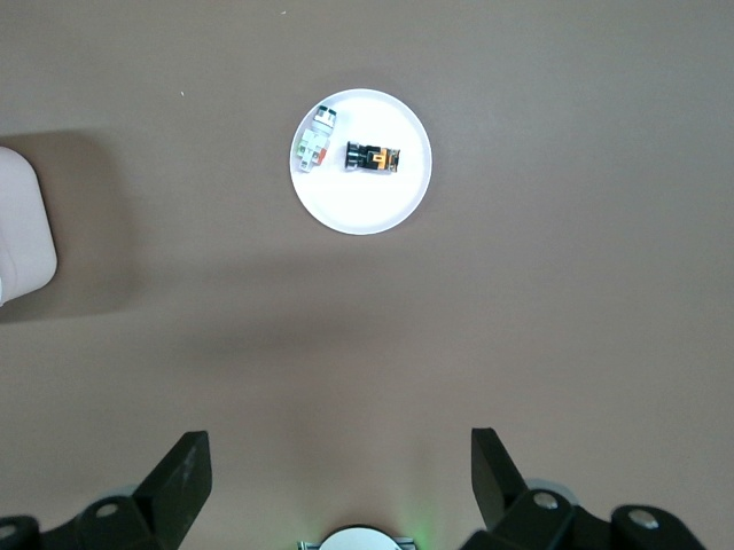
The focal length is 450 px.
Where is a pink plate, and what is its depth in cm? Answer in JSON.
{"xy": [361, 206], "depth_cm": 60.2}
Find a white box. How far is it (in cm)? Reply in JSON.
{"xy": [23, 229], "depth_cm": 55.3}
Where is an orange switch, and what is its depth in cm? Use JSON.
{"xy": [375, 158], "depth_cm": 56.6}
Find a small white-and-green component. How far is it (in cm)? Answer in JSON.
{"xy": [312, 142], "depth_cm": 55.4}
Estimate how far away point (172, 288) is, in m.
0.635
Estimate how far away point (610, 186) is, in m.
0.590
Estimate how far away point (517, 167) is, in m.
0.589
